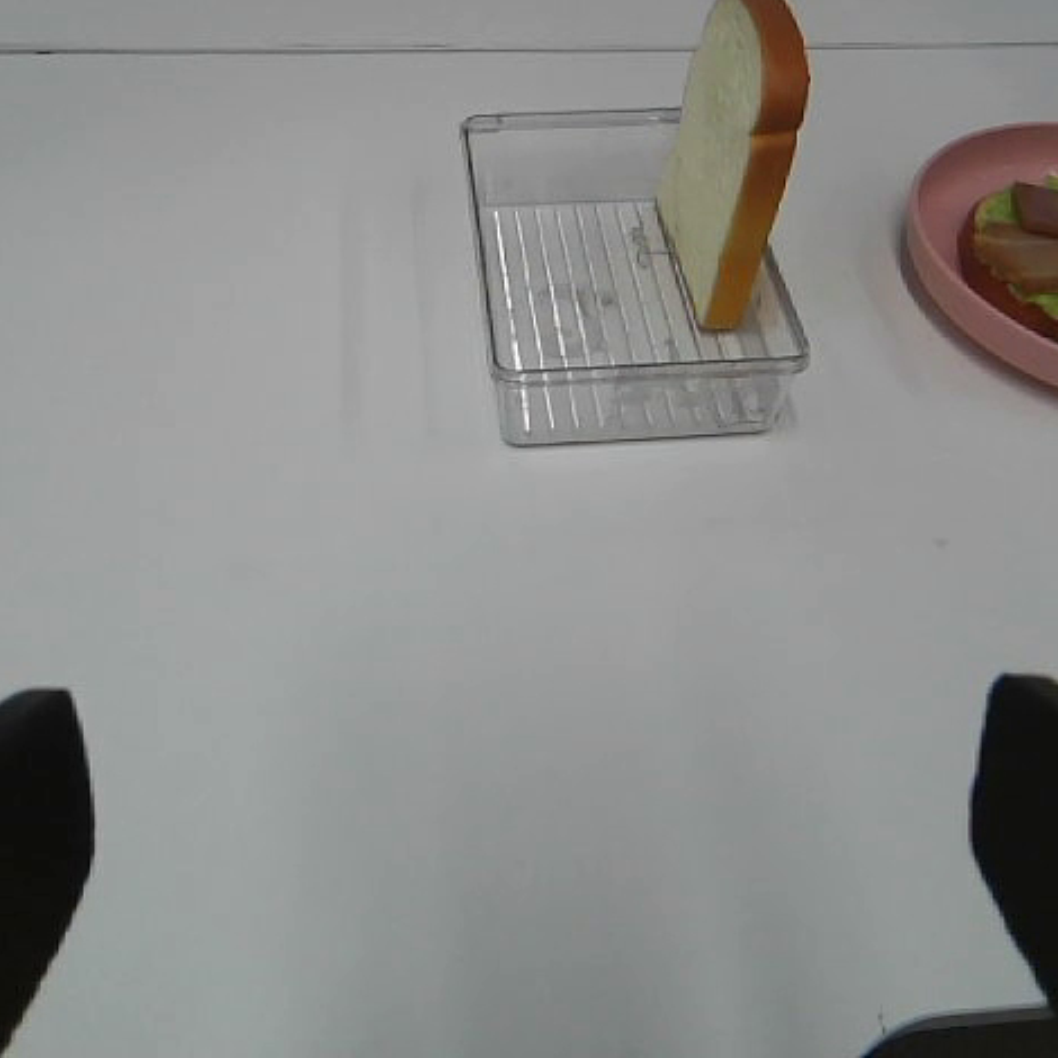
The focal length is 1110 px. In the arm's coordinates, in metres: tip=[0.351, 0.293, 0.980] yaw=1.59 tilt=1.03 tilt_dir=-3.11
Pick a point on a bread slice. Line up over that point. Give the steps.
Bread slice: at (748, 79)
Going straight down, the gripper lands: below the picture
Gap right in the picture ≈ 0.090 m
Gap up in the picture ≈ 0.360 m
Picture right, in the arm's axes = (cos(yaw), sin(yaw)) = (cos(1.59), sin(1.59)) = (-0.019, 1.000)
Picture up, in the arm's axes = (-sin(yaw), cos(yaw)) = (-1.000, -0.019)
Move = gap right * picture right + gap up * picture up = 0.090 * (-0.019, 1.000) + 0.360 * (-1.000, -0.019) = (-0.362, 0.083) m
Goal = tip + move = (0.351, 0.293) + (-0.362, 0.083) = (-0.011, 0.376) m
Length of the move = sqrt((-0.362)^2 + 0.083^2) = 0.371 m
Lined up before the move (within 0.02 m)? 0.371 >= 0.02, so no
